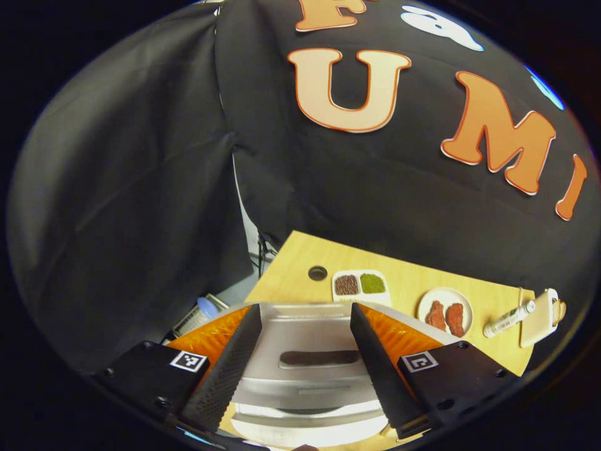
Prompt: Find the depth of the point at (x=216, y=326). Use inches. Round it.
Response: Approx. 4 inches.

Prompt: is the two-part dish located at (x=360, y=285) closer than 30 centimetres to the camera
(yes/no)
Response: No.

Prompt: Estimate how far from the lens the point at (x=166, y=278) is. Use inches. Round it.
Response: Approx. 24 inches.

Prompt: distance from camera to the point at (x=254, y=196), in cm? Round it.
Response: Approx. 87 centimetres.

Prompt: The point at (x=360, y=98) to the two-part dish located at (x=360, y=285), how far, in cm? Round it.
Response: Approx. 56 centimetres.

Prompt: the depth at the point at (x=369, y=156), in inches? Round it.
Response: Approx. 20 inches.

